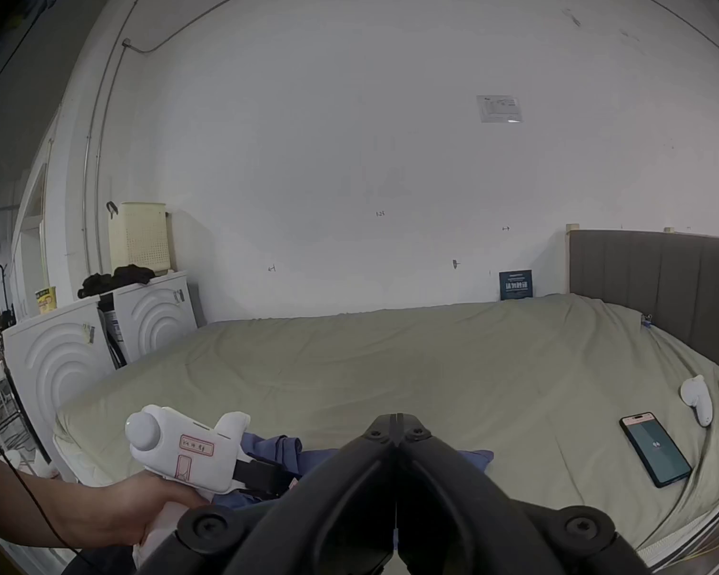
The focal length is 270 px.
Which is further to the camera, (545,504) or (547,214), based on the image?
(547,214)

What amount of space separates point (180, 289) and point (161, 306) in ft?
0.617

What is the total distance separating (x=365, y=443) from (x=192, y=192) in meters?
1.980

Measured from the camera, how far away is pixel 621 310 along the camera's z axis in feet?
1.939

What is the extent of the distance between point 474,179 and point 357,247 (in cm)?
67.4

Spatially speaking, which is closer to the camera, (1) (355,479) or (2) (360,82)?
(1) (355,479)

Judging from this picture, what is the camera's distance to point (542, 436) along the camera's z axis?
320 mm

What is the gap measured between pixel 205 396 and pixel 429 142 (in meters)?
1.379

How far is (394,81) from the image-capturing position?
1.162 m

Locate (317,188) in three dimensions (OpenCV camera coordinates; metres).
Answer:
(-0.228, -0.520, 1.356)

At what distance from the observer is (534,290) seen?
118.5 centimetres

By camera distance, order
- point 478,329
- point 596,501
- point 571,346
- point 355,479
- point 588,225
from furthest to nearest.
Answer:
point 588,225, point 478,329, point 571,346, point 596,501, point 355,479

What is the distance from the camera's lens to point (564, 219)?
1.085 metres

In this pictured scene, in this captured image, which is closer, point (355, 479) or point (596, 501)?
point (355, 479)

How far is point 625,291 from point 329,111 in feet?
5.169

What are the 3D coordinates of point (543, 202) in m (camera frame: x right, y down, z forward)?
(0.908, -0.446, 1.101)

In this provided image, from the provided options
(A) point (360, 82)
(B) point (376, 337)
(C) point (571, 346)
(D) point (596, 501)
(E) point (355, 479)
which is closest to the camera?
(E) point (355, 479)

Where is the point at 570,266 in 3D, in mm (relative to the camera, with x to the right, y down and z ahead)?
(992, -116, 1015)

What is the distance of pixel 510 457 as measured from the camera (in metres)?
0.305

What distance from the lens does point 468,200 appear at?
1197mm

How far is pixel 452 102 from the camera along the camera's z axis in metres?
1.117

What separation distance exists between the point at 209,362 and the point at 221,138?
1383 mm

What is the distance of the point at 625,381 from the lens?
348 millimetres
